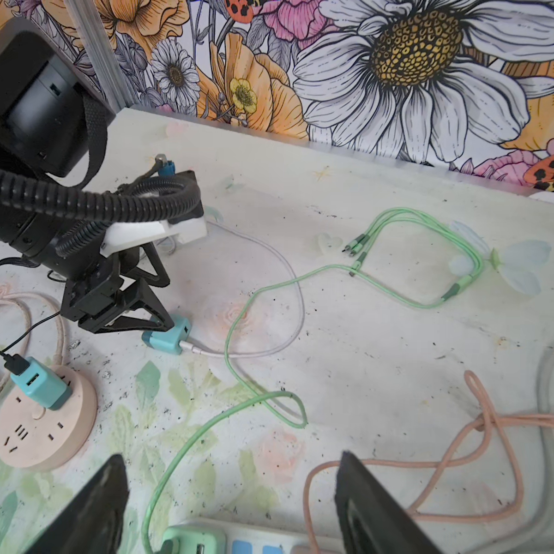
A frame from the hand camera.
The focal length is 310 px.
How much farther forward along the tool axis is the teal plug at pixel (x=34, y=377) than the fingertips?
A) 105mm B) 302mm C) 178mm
C
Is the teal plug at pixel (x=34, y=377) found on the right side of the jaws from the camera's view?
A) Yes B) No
B
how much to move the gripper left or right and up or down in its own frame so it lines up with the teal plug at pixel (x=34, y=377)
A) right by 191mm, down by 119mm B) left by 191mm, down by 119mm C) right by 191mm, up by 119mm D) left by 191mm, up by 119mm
B
